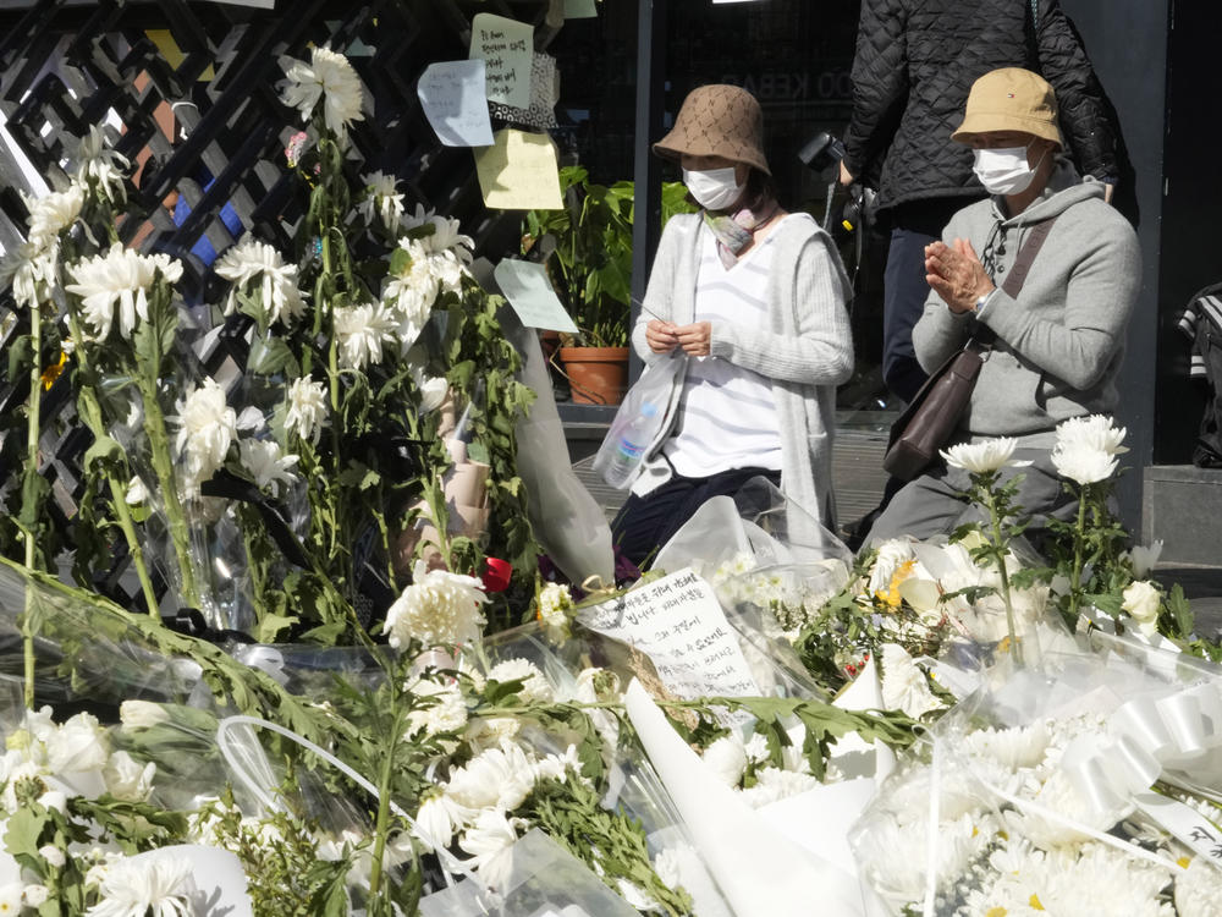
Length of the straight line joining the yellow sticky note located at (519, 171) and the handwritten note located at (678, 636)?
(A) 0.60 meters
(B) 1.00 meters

B

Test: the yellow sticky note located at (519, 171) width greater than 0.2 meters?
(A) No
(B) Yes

A

